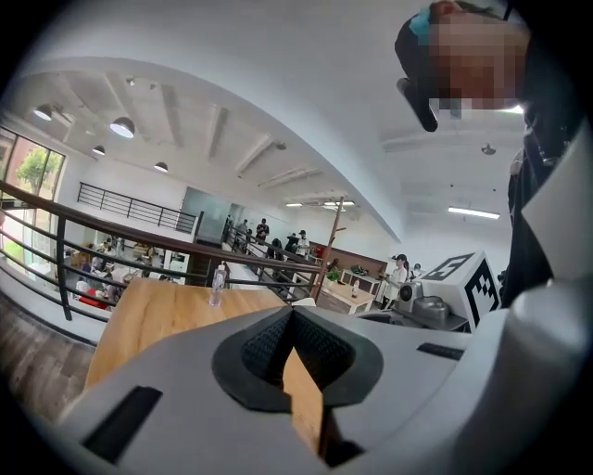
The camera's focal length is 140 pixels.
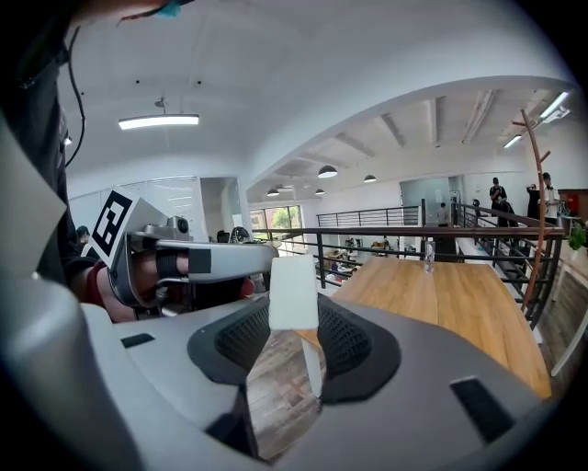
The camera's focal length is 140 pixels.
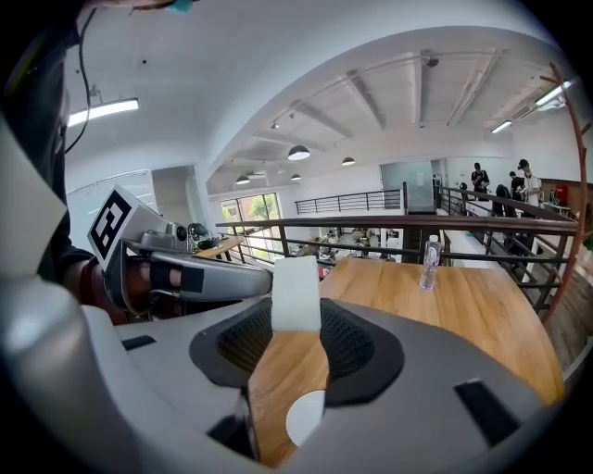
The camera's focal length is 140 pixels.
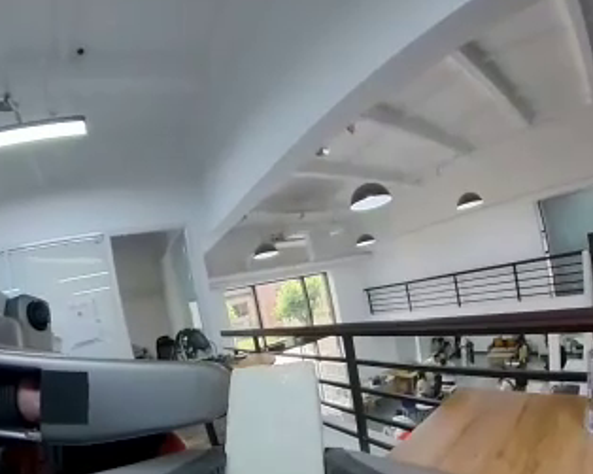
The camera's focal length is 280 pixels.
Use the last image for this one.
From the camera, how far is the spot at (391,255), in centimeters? 690 centimetres.
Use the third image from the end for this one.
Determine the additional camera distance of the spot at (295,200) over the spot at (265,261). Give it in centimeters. 620 centimetres.
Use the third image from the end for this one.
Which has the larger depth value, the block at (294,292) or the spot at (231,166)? The spot at (231,166).
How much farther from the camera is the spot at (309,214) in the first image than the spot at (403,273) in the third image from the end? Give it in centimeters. 555 centimetres.
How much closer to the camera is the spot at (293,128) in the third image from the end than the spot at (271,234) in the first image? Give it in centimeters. 418 centimetres.
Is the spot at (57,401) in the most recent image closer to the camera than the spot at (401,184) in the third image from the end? Yes.
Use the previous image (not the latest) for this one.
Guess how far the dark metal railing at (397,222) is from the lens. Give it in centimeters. 73 centimetres.
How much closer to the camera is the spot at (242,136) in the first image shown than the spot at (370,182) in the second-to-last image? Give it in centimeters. 189 centimetres.
